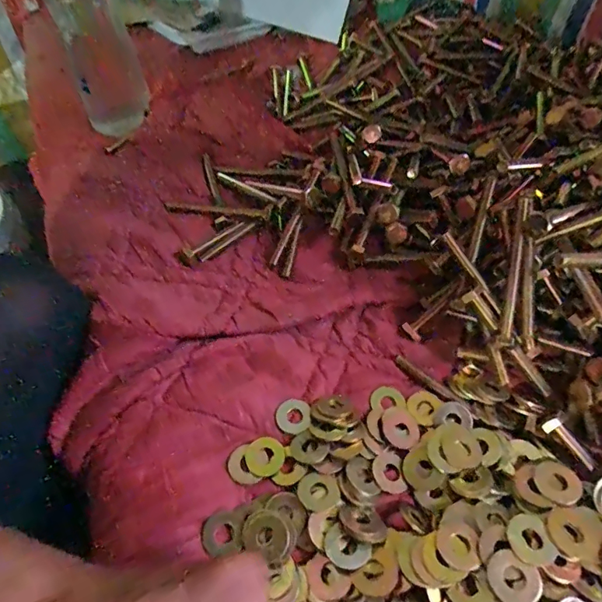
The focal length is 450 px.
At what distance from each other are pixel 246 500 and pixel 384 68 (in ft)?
1.75

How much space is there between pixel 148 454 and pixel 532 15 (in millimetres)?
676

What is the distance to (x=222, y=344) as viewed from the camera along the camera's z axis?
1.065 ft

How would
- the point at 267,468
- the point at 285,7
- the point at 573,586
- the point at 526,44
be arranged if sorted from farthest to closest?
1. the point at 285,7
2. the point at 526,44
3. the point at 267,468
4. the point at 573,586

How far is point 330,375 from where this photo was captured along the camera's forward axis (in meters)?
0.32

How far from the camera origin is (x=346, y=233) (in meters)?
0.39

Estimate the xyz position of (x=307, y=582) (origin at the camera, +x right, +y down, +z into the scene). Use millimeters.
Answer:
(4, 150, 242)

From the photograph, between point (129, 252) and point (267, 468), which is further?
point (129, 252)

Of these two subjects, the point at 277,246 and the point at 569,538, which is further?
the point at 277,246

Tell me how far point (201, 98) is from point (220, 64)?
0.06m

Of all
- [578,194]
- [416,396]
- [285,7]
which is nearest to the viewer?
[416,396]

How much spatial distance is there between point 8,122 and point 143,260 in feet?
2.09

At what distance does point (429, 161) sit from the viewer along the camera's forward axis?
468mm

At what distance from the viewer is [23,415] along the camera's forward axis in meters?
0.32

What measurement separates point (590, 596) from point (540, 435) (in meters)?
0.09

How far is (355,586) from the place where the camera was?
23.5cm

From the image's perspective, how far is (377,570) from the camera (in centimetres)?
23.8

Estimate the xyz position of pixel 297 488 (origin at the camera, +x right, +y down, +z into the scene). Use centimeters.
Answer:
(-0.2, 11.1, 26.8)

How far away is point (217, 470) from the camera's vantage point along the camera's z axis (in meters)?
0.28

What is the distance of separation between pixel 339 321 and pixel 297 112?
0.30 metres

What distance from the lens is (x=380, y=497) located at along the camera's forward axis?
0.27m

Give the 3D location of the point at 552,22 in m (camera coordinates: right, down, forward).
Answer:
(0.315, -0.349, 0.568)
